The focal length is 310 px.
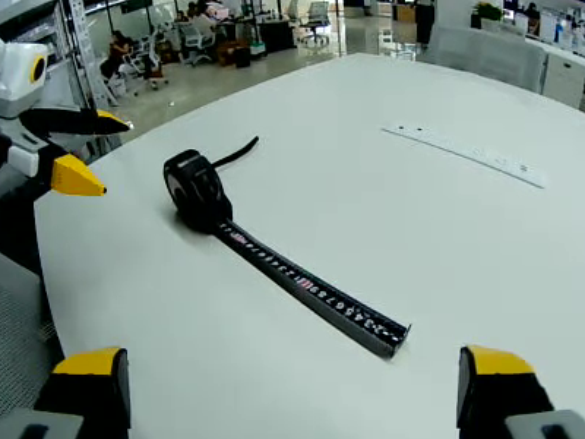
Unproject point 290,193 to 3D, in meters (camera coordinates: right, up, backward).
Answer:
(-0.003, 0.033, -0.400)

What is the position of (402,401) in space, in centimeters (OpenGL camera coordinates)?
(8.1, -13.6, -19.1)

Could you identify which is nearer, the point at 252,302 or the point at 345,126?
the point at 252,302

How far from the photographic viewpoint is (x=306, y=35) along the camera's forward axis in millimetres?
4949

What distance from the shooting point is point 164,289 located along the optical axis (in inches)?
11.75

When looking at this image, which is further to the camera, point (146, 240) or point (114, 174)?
point (114, 174)

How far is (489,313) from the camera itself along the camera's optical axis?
23.2cm

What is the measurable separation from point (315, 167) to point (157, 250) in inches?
9.66

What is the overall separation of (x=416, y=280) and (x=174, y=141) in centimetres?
51.5

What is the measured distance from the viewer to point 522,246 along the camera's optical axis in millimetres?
282

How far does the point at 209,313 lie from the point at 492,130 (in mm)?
577

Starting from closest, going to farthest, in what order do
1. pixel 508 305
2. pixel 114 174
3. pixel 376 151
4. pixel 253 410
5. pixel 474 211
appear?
1. pixel 253 410
2. pixel 508 305
3. pixel 474 211
4. pixel 376 151
5. pixel 114 174

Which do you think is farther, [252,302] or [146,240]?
[146,240]

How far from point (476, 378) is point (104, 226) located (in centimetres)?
45.9

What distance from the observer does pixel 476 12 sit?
10.669 ft

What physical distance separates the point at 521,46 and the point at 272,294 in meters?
1.093

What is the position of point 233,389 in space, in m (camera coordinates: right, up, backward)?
(-0.047, -0.134, -0.214)

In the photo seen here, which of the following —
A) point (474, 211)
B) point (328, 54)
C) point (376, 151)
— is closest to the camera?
point (474, 211)

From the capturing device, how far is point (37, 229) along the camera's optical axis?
1.340 feet

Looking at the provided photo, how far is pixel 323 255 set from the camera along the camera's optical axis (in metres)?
0.314

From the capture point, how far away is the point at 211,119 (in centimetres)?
64.6

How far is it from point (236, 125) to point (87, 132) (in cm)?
34.7

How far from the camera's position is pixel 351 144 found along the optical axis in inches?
19.17
